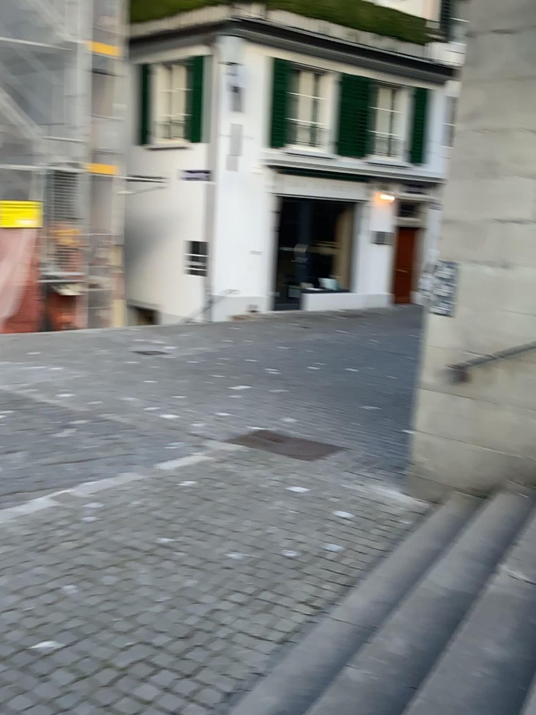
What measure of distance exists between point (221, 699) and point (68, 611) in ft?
3.22

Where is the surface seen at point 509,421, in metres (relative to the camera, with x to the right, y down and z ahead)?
(1.50, 0.40, 4.86)

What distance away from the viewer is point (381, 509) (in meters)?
4.94

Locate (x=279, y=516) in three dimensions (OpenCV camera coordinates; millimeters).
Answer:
(72, 965, 4829)

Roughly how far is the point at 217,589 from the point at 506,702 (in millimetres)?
1752

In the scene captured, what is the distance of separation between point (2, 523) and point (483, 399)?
9.87 feet

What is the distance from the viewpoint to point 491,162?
4887 mm

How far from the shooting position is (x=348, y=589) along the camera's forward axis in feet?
12.3

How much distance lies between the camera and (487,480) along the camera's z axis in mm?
4874

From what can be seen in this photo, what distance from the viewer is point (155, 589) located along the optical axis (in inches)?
150

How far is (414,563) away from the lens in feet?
12.6

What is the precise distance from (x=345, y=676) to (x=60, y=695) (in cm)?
104

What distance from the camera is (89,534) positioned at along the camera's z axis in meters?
4.46

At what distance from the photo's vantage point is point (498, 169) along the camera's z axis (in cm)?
484

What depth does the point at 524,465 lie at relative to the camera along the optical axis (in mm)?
4722

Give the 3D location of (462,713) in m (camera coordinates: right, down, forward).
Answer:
(0.56, 1.02, 2.30)
